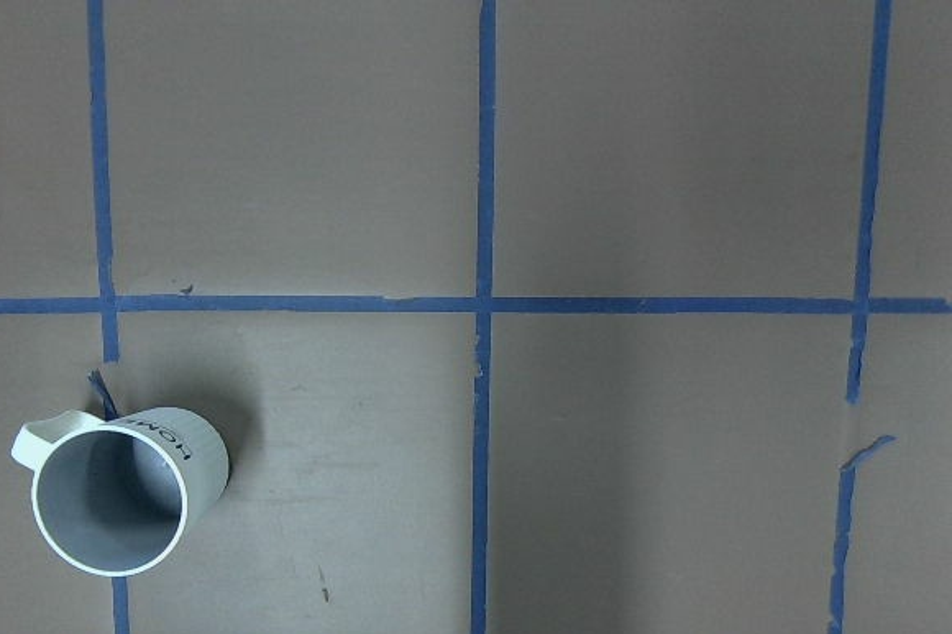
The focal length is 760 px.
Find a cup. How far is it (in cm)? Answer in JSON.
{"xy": [115, 495], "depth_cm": 48.3}
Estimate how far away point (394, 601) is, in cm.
51.2
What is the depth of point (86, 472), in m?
0.450
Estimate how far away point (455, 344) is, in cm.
48.9
